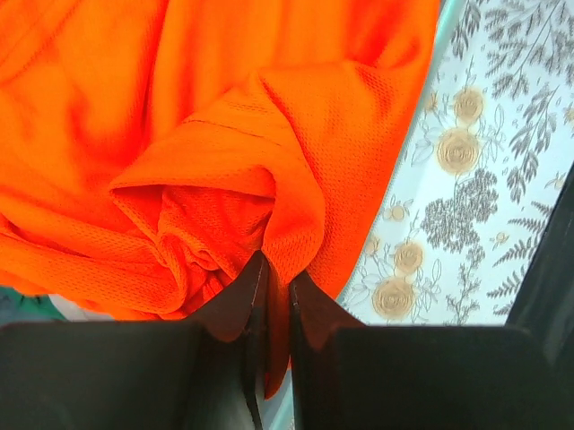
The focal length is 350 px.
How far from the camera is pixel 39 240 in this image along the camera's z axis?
6.74 inches

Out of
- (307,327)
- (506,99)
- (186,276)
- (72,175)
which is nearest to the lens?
(307,327)

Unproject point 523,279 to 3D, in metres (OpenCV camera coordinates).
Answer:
(0.233, 0.058, 0.332)

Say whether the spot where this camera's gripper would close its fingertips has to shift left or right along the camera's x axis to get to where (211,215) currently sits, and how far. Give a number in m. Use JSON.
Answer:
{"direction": "left", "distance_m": 0.029}

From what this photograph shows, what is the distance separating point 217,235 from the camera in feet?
0.515

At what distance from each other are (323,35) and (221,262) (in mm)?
131

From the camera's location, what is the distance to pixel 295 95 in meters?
0.164

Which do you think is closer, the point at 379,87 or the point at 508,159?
the point at 379,87

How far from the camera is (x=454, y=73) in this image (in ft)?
1.018

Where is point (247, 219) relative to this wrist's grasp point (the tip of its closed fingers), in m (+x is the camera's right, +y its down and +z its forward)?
(-0.013, -0.017, 0.008)

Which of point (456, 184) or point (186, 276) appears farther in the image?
point (456, 184)

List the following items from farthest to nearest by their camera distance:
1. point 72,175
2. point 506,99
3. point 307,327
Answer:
1. point 506,99
2. point 72,175
3. point 307,327

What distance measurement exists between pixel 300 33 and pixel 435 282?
0.825 ft

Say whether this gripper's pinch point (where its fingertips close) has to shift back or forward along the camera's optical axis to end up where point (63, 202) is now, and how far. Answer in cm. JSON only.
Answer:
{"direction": "forward", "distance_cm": 2.9}

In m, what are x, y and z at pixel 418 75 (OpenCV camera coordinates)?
(0.065, -0.067, 0.164)

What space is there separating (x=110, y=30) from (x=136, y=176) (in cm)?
9.3

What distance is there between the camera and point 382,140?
0.158m

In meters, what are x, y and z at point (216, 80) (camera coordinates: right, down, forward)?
(-0.034, -0.074, 0.188)

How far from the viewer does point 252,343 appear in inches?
3.44

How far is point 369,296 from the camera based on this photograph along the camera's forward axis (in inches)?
12.82

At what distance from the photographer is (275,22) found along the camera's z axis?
188mm

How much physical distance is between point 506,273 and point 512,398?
0.361m

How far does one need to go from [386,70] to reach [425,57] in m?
0.021

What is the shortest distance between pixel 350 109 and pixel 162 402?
0.147 metres

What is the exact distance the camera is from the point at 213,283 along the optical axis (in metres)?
0.163

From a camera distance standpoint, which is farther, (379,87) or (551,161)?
(551,161)

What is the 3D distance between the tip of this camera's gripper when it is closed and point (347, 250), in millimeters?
33
